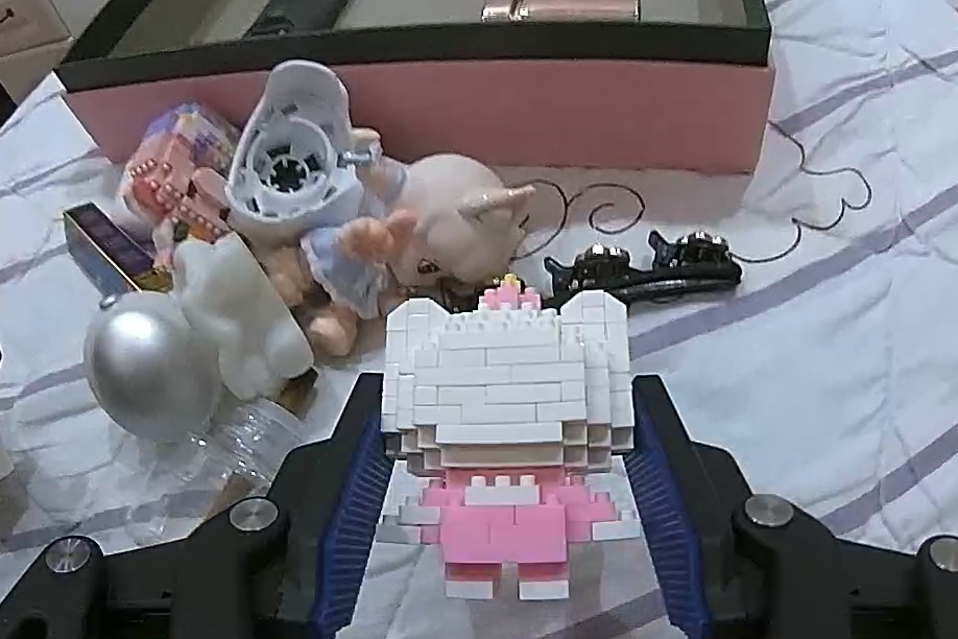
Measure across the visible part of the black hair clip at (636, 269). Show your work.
Real span ≈ 5.5 cm
Opposite edges: (550, 285), (732, 253)
Span in the image = √((732 - 550)² + (285 - 253)²) = 185 px
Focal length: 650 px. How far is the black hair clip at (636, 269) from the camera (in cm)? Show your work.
Depth = focal length × real span / span in the image = 650 × 5.5 / 185 = 19.3 cm
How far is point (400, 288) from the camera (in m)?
0.193
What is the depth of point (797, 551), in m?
0.067
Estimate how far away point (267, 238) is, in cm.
18.5
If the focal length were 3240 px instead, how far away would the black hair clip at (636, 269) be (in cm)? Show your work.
Depth = focal length × real span / span in the image = 3240 × 5.5 / 185 = 96.3 cm
